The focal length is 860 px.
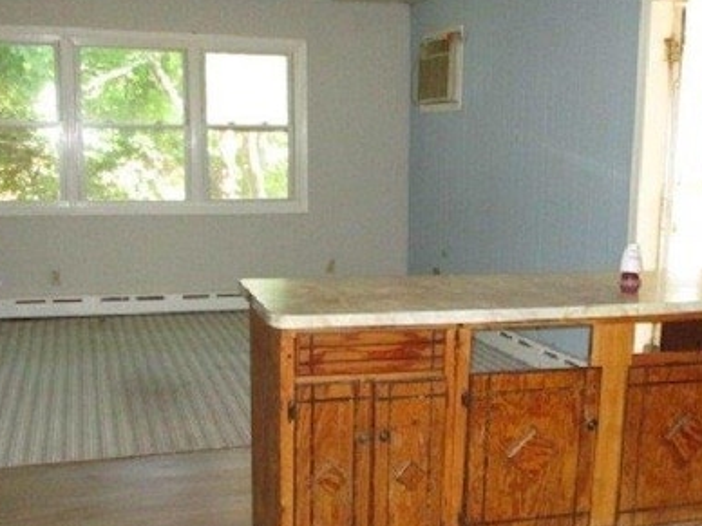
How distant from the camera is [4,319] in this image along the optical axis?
21.8 feet

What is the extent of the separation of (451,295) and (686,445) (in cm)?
94

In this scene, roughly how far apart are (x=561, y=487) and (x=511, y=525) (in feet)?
0.66

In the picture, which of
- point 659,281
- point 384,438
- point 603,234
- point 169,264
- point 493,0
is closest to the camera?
point 384,438

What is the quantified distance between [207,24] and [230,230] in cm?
162

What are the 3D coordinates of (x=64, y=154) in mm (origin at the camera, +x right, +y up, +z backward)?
(-2158, 818, -6646)

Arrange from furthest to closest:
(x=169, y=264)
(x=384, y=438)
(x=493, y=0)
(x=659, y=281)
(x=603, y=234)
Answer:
(x=169, y=264) > (x=493, y=0) > (x=603, y=234) > (x=659, y=281) > (x=384, y=438)

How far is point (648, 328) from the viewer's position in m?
4.18

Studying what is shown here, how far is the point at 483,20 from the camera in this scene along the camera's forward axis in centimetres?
576

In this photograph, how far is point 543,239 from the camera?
5068 mm

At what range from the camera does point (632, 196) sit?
4201mm

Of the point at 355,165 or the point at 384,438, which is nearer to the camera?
the point at 384,438

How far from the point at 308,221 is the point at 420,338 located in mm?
4812

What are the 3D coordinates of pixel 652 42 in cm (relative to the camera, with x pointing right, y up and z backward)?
(145, 107, -407)

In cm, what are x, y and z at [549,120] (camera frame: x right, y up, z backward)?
(116, 84, -497)

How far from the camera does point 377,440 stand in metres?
2.49

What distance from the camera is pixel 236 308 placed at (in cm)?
706

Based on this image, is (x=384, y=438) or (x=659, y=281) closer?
(x=384, y=438)

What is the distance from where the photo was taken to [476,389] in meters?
2.55

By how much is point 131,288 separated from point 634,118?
4228mm

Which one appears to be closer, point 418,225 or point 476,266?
point 476,266

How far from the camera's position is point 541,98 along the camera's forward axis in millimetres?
5042

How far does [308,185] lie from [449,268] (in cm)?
147
